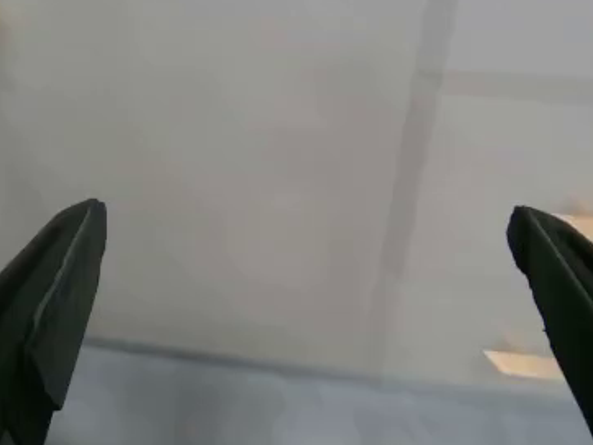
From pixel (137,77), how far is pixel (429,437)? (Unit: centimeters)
59.0 cm

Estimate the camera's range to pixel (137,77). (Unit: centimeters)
45.7 cm

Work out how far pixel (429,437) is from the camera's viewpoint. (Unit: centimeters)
73.2 cm

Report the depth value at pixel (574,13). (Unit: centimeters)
38.8 cm

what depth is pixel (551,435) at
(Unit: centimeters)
74.7 cm

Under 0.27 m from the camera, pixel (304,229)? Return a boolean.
false

